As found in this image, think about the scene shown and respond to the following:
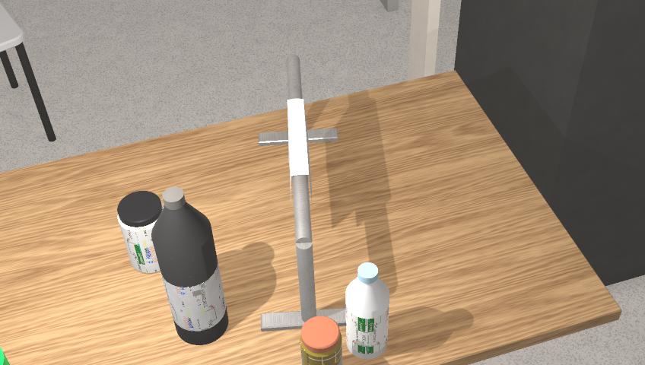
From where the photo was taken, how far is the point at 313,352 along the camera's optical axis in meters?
1.225

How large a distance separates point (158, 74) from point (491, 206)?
2045 mm

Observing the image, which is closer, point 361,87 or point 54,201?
point 54,201

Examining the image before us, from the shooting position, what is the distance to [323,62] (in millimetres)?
3327

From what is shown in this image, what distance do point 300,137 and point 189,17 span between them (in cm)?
233.0

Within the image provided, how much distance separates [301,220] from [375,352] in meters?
0.250

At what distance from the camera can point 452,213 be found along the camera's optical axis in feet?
5.100

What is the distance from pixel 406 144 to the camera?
1687 millimetres

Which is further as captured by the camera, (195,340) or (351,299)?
(195,340)

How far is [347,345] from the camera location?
1351 mm

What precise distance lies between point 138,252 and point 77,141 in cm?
173.4

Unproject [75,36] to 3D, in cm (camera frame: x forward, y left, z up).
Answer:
(349.8, 102.8, 60.7)

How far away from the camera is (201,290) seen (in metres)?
1.273

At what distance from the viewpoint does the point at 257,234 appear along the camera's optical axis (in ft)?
5.026

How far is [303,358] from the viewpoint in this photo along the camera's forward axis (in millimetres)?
1256

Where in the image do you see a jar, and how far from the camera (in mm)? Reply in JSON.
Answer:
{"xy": [321, 342], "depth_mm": 1217}

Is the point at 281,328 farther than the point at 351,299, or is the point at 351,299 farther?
the point at 281,328

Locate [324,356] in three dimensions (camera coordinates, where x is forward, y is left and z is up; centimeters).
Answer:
(122.4, -0.3, -25.3)
